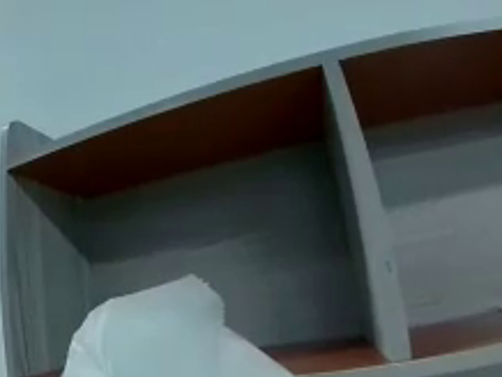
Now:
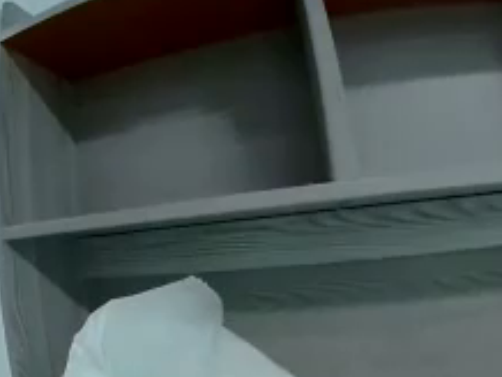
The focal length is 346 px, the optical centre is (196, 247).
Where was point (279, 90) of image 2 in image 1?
[309, 212]
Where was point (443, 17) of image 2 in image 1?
[476, 119]
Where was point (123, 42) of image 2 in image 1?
[140, 163]
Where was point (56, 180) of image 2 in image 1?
[73, 308]
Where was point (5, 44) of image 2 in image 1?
[13, 173]
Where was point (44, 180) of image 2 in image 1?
[59, 312]
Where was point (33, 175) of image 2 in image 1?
[49, 309]
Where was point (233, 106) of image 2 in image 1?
[260, 230]
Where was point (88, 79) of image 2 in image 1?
[103, 193]
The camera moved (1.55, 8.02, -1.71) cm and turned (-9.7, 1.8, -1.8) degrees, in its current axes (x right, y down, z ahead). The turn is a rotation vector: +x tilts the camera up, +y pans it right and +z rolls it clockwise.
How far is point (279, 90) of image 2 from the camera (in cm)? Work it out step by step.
Match in image 1: (309, 212)
Lens distortion: too large to triangulate
Depth by eye ≈ 34.9 cm
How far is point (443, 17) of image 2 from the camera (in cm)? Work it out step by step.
Match in image 1: (476, 119)
Lens distortion: too large to triangulate
Depth by eye ≈ 28.6 cm
